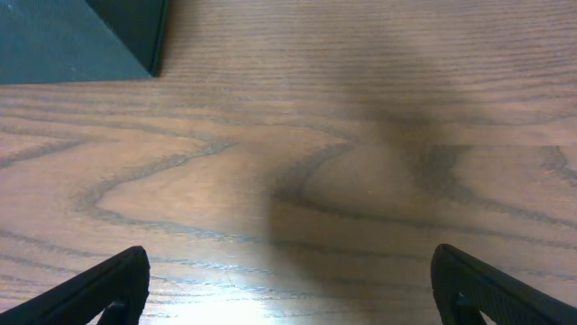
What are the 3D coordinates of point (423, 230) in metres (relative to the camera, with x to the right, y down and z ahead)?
(0.084, 0.043, 0.178)

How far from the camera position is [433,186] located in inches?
7.31

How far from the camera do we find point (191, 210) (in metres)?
0.191

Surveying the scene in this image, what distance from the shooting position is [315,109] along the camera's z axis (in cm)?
20.7

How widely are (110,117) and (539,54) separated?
0.317 m

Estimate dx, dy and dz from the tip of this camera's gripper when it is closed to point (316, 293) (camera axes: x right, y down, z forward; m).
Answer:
(0.019, 0.043, 0.077)

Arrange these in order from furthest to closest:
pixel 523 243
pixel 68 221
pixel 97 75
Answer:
pixel 97 75 > pixel 68 221 > pixel 523 243

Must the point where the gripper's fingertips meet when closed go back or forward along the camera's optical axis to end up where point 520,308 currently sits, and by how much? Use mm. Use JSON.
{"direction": "back", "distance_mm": 36}

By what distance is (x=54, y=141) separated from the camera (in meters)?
0.213

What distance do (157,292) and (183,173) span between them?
0.076 m

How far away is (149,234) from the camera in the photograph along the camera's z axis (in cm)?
18.8

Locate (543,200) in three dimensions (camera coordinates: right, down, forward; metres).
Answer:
(0.159, 0.025, 0.179)

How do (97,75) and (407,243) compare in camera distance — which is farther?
(97,75)

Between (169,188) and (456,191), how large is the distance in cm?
18.7

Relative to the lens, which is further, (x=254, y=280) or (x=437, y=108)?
(x=437, y=108)

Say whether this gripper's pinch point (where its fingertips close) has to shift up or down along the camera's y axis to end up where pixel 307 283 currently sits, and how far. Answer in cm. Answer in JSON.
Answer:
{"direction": "down", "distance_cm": 3.8}

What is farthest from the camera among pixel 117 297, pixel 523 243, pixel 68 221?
pixel 68 221

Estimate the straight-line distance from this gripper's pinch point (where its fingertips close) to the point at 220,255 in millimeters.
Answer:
99

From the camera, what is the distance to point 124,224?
191 mm

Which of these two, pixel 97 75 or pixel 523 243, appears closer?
pixel 523 243

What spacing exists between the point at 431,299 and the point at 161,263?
163 millimetres

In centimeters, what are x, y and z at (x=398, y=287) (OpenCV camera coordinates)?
(6.6, 7.4, 17.0)

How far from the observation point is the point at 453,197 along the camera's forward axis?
7.21 inches

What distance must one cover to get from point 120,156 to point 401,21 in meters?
0.233

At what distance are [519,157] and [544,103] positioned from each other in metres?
0.046

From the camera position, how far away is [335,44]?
22.3cm

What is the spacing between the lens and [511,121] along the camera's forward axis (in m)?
0.195
